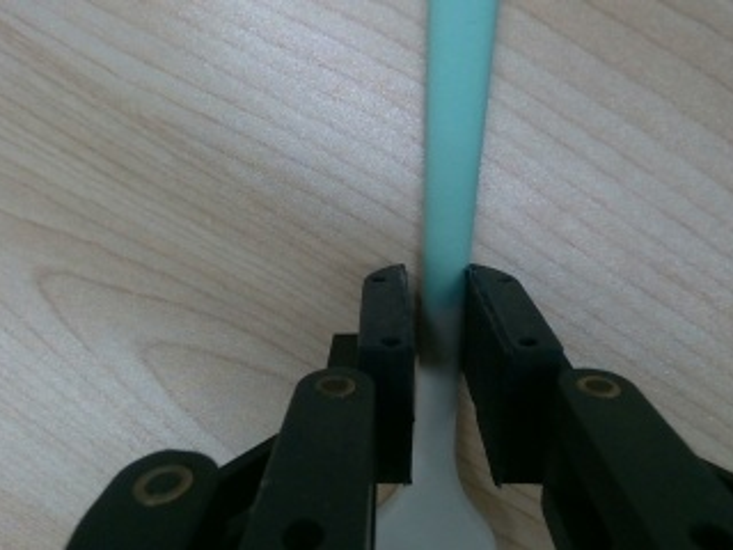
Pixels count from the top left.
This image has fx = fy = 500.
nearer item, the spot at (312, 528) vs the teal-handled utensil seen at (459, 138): The spot at (312, 528).
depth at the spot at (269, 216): 11.2 cm.
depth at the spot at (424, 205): 10.3 cm.
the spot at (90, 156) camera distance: 11.3 cm.
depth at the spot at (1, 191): 11.5 cm.
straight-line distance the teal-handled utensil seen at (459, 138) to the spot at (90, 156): 8.1 cm.
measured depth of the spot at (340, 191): 11.0 cm.
